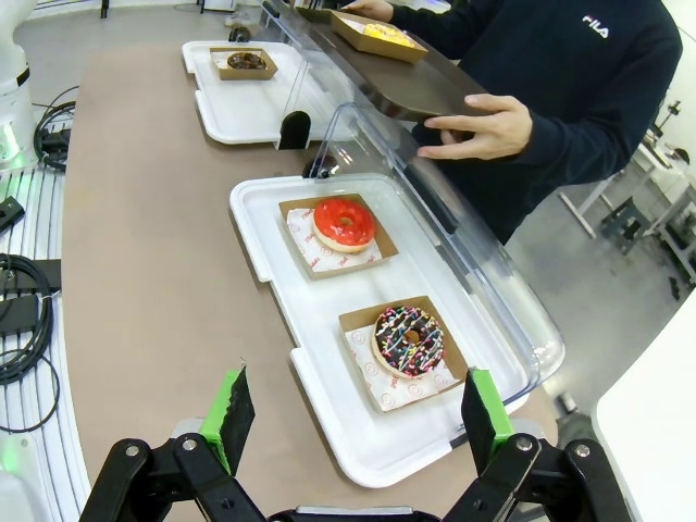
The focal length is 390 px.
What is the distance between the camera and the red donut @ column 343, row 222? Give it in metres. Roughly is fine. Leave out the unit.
0.57
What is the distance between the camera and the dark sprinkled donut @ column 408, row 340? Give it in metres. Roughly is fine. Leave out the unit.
0.47
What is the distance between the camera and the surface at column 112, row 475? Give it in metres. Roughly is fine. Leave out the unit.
0.07
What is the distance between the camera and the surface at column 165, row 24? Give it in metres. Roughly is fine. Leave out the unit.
2.84
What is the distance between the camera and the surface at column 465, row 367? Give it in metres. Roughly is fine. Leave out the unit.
0.49
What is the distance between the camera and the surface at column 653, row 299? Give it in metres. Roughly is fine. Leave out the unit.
2.67
